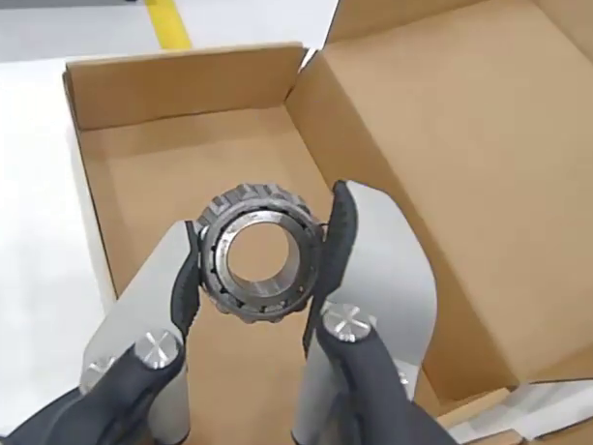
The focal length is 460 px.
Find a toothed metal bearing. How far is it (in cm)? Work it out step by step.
Position in the image: (240, 208)
Edges: (257, 185), (262, 320)
Size in pixels = sqrt((262 - 257)**2 + (320 - 185)**2) = 135 px
Real size ~ 3.6 cm
Distance from the camera = focal length * real size / size in pixels = 460 * 3.6 / 135 = 12.3 cm
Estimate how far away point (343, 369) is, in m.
0.080
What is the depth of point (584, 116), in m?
0.345
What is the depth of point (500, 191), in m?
0.325
